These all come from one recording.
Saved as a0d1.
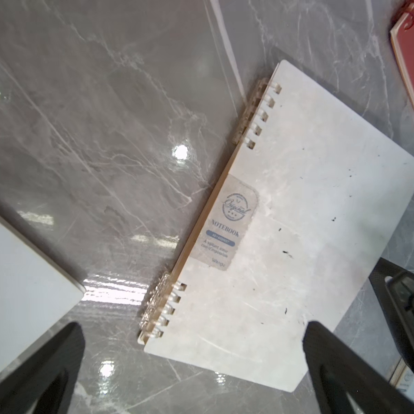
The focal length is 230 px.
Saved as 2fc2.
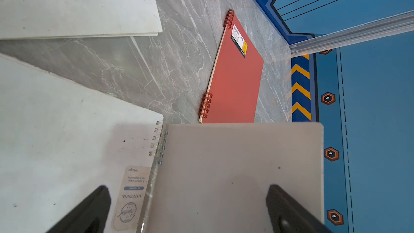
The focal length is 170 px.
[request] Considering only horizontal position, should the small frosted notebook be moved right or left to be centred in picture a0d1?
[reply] left
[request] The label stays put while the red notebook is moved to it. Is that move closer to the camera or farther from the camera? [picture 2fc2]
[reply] closer
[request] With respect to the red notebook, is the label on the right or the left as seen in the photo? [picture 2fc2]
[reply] left
